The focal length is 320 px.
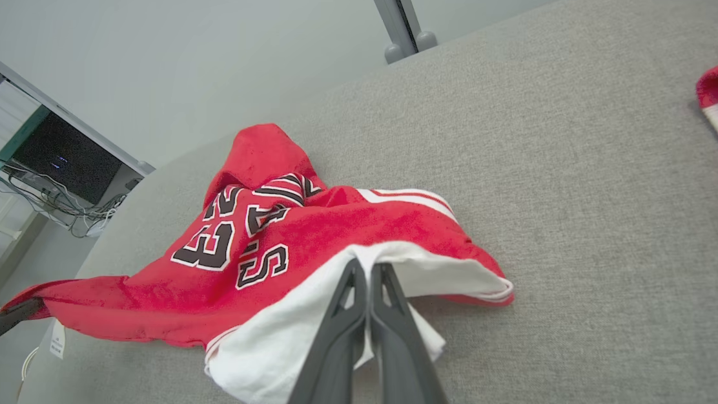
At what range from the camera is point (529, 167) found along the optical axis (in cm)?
20.5

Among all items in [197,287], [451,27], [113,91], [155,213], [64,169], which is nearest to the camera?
[197,287]

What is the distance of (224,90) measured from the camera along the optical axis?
0.831m

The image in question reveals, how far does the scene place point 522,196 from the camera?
0.639 ft

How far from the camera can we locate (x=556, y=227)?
174 millimetres

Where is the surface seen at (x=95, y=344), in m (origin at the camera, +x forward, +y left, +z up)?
(0.345, 0.297, -0.161)

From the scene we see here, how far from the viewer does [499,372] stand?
0.495 ft

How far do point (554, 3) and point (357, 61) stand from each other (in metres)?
0.469

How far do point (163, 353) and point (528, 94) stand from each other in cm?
37.9

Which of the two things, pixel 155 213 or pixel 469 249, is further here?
pixel 155 213

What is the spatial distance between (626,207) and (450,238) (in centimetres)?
9.4

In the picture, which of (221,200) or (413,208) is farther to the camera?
(221,200)

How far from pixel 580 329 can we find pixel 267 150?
25.6 centimetres

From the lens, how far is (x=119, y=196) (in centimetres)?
152.5

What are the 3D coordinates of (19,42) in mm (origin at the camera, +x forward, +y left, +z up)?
(774, 869, 408)

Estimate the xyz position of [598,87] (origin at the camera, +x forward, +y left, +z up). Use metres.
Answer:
(0.218, -0.167, 0.080)

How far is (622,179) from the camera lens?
0.566 feet

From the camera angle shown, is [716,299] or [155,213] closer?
[716,299]

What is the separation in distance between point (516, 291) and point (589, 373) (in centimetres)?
4.6

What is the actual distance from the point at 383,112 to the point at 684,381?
285mm

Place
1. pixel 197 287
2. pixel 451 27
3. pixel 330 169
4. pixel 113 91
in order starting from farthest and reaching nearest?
pixel 113 91, pixel 451 27, pixel 330 169, pixel 197 287

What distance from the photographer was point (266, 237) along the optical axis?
0.237m

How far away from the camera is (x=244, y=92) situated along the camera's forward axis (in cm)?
83.0
